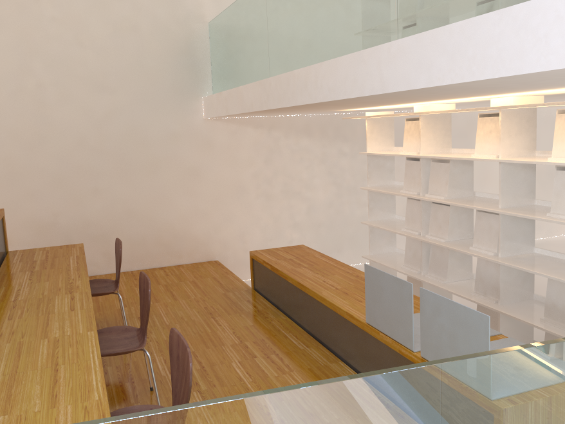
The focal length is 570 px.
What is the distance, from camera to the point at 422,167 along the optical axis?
14.9 feet

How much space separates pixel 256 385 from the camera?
3193mm

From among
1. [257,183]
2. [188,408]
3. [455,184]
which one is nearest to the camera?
[188,408]

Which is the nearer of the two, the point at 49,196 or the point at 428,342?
the point at 428,342

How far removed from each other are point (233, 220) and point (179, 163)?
0.87 m

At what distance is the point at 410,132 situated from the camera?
4717 mm

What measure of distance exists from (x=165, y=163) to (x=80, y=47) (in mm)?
1393

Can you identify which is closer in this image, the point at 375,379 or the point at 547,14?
the point at 375,379

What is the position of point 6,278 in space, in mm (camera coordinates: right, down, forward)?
(-1631, 392, 3391)

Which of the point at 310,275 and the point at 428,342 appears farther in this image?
the point at 310,275

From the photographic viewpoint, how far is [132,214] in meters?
5.93

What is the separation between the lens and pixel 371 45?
2.90 metres

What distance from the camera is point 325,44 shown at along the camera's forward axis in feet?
11.1

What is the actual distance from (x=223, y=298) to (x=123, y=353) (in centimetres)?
216

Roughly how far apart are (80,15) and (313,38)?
3.03m

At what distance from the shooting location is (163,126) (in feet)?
19.5

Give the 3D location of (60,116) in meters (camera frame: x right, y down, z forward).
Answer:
(-2.17, -0.94, 5.57)

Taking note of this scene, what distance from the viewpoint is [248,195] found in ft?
20.8

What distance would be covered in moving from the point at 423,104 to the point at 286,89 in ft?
4.55

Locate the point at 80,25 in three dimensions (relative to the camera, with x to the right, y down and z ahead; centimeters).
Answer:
(-196, -182, 554)

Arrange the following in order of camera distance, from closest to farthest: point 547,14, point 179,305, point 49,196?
point 547,14 → point 179,305 → point 49,196

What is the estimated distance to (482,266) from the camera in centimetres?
403

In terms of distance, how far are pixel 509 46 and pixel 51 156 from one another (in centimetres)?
479
